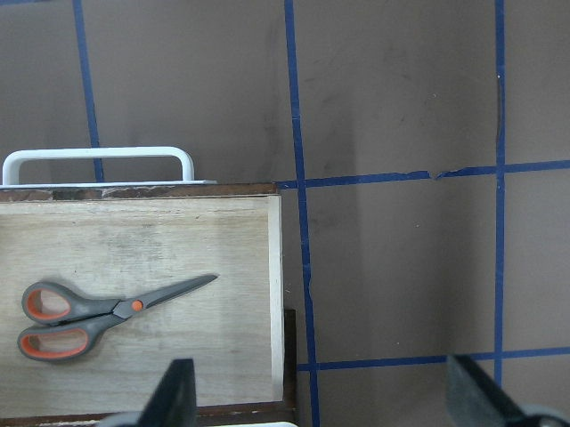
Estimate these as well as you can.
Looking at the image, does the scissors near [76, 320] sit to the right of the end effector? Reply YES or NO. NO
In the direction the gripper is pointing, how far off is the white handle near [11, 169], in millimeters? Something like 210 millimeters.
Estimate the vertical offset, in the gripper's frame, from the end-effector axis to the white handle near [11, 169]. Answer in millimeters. Go 78 millimeters up.
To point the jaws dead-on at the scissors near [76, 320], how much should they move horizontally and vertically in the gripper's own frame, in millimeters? The gripper should go 215 millimeters left and 66 millimeters down.
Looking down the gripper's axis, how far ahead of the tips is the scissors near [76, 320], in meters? Still 0.230 meters.
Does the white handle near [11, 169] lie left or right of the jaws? It's left for the white handle near [11, 169].
